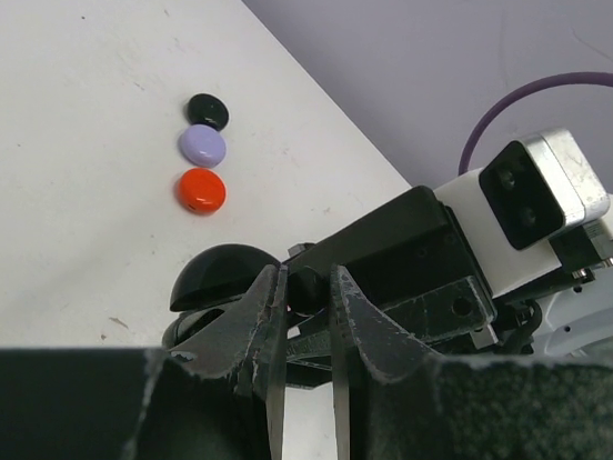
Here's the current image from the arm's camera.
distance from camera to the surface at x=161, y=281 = 382 millimeters
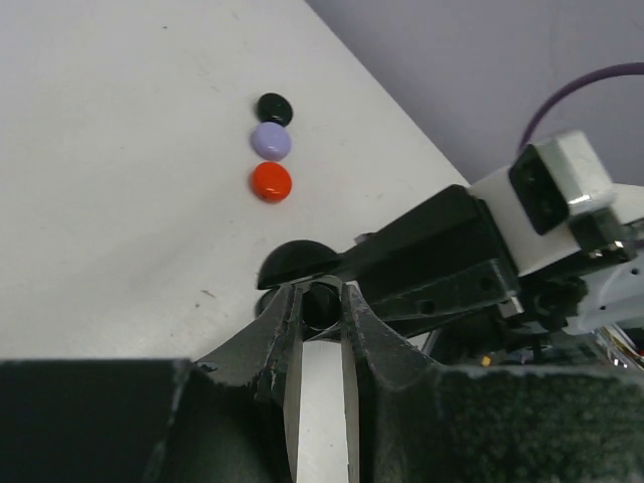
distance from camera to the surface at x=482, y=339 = 499 millimeters
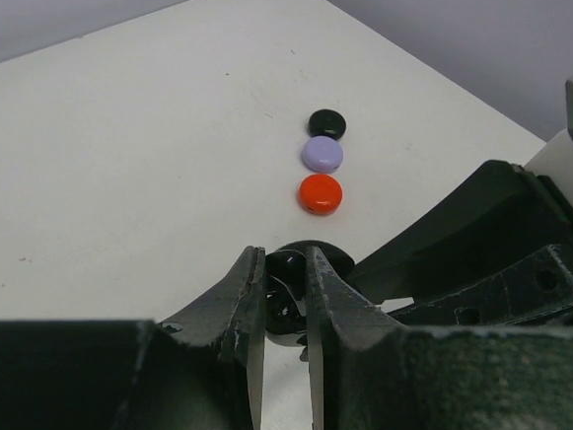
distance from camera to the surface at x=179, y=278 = 371 millimeters
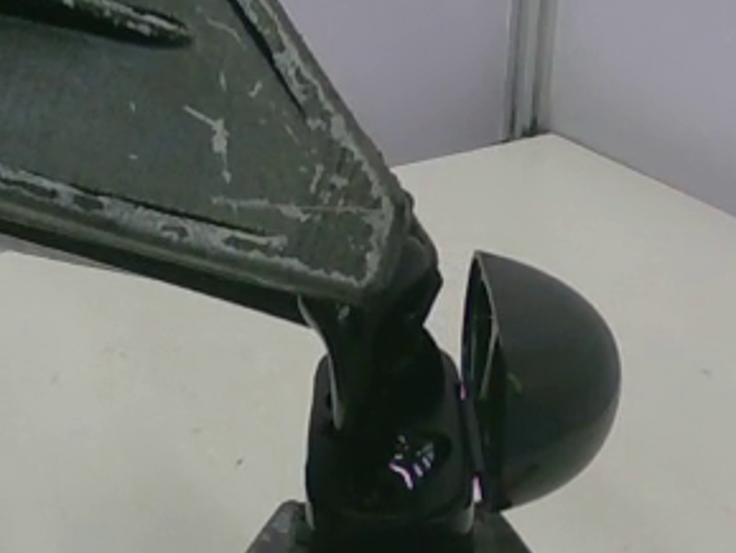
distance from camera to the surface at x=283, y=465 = 461 millimeters
